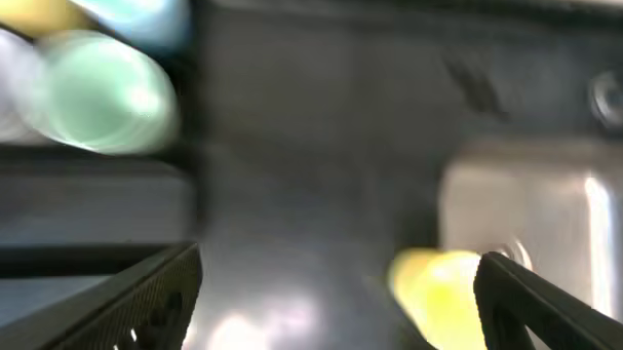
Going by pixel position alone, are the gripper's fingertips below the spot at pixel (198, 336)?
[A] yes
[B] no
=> B
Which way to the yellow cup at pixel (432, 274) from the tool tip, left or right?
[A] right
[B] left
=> A
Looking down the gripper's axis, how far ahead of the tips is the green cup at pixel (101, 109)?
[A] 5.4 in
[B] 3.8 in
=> A
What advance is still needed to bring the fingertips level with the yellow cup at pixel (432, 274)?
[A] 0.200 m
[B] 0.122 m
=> B
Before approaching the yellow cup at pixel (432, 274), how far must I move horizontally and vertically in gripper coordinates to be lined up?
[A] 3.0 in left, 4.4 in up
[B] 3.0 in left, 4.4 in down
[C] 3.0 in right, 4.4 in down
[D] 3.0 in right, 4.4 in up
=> C
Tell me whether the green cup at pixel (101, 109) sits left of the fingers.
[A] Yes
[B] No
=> A
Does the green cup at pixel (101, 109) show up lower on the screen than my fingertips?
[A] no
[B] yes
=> A
